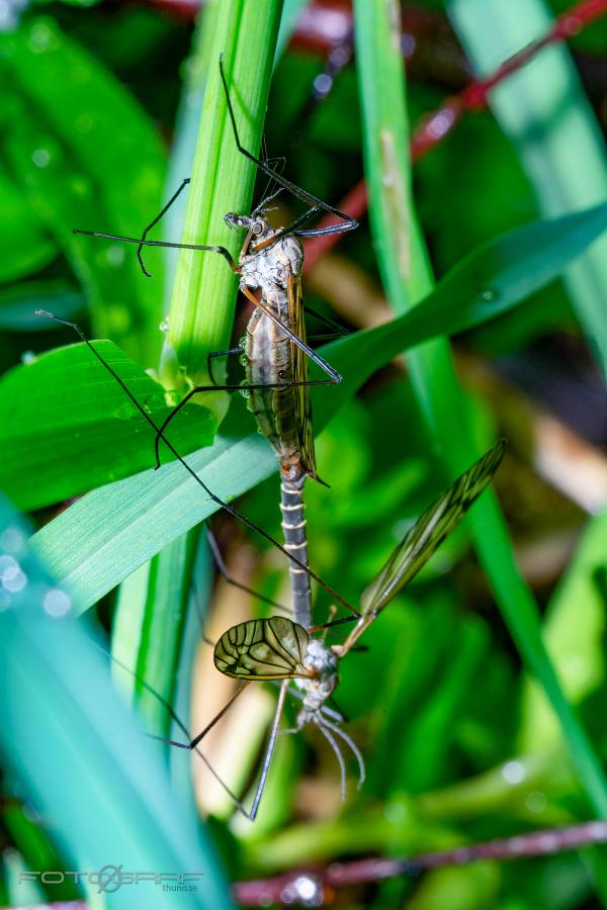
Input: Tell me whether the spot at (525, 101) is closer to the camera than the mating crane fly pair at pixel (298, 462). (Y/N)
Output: N
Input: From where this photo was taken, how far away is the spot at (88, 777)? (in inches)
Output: Roughly 2 inches from the viewpoint.
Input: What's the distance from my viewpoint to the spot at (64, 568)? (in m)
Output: 0.06 metres, roughly.
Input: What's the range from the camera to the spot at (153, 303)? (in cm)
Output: It's about 9 centimetres away.
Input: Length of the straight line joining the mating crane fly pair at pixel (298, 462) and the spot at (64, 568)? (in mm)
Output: I'd say 16 millimetres.
